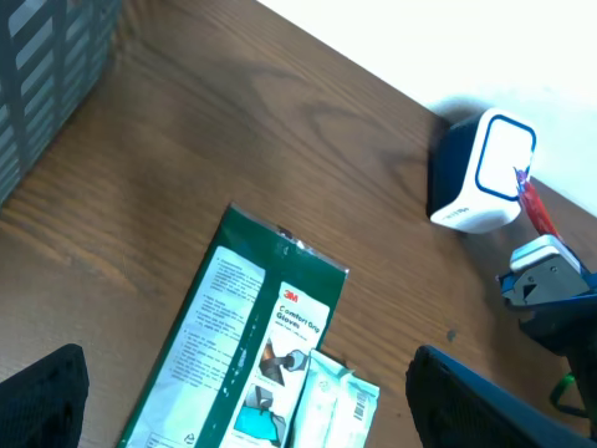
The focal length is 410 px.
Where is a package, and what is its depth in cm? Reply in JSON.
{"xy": [225, 380], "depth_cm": 33.9}
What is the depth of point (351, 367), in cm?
40.0
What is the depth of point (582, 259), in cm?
56.6
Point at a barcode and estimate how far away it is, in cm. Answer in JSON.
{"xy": [361, 396], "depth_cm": 37.7}
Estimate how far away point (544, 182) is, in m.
0.58
